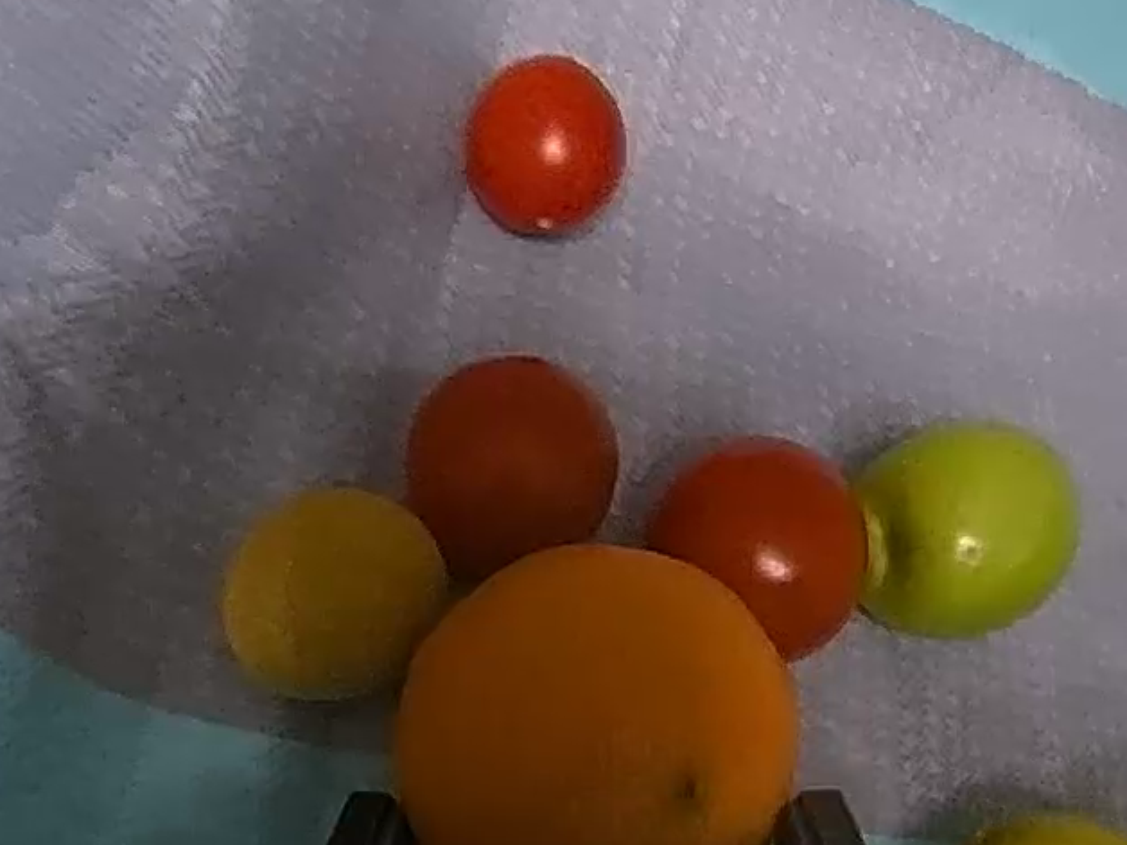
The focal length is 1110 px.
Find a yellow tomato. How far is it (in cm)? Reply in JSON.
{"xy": [331, 589], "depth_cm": 12.3}
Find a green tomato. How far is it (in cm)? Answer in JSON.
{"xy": [969, 528], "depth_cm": 15.4}
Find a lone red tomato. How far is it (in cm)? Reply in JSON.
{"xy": [544, 142], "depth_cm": 16.2}
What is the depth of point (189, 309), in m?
0.124
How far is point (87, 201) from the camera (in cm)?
11.7
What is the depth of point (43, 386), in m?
0.108
